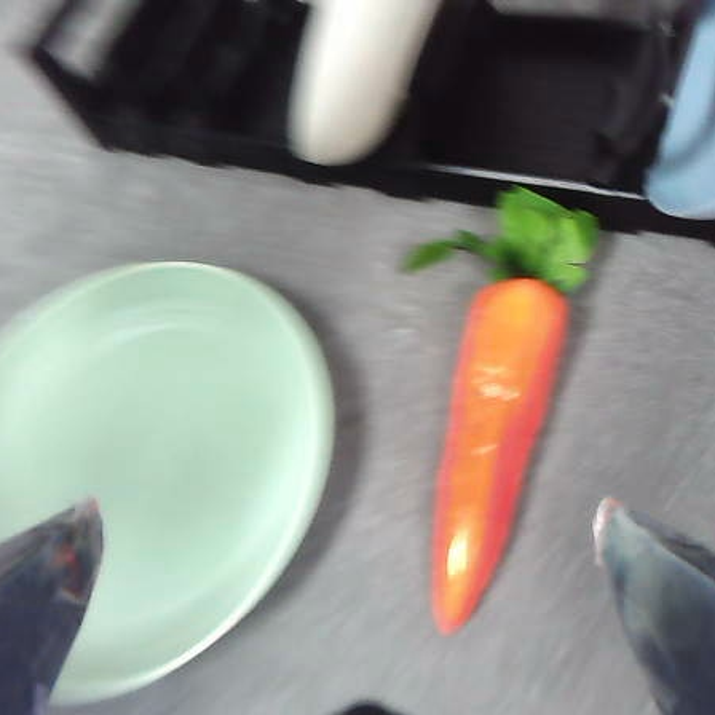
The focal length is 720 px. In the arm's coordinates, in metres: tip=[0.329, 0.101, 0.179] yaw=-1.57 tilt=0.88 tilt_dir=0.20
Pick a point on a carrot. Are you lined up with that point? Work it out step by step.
Carrot: pixel (497, 431)
Going straight down, the gripper lands at: (450, 646)
Error right in the image: about 0.026 m
Error up in the image: about 0.073 m
Image right, in the arm's axes = (cos(yaw), sin(yaw)) = (cos(-1.57), sin(-1.57)) = (0.001, -1.000)
Image up, in the arm's axes = (-sin(yaw), cos(yaw)) = (1.000, 0.001)
Move = error right * image right + error up * image up = 0.026 * (0.001, -1.000) + 0.073 * (1.000, 0.001) = (0.073, -0.026) m
New position = tip + move = (0.329, 0.101) + (0.073, -0.026) = (0.402, 0.075) m
Length of the move = sqrt(0.073^2 + (-0.026)^2) = 0.077 m
Lined up (within 0.02 m)? 0.077 >= 0.02, so no
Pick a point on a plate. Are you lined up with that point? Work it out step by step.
Plate: pixel (120, 465)
Going straight down, the gripper lands at: (450, 646)
Error right in the image: about -0.156 m
Error up in the image: about 0.086 m
Image right, in the arm's axes = (cos(yaw), sin(yaw)) = (cos(-1.57), sin(-1.57)) = (0.001, -1.000)
Image up, in the arm's axes = (-sin(yaw), cos(yaw)) = (1.000, 0.001)
Move = error right * image right + error up * image up = -0.156 * (0.001, -1.000) + 0.086 * (1.000, 0.001) = (0.086, 0.156) m
New position = tip + move = (0.329, 0.101) + (0.086, 0.156) = (0.415, 0.257) m
Length of the move = sqrt(0.086^2 + 0.156^2) = 0.178 m
Lined up (within 0.02 m)? 0.178 >= 0.02, so no
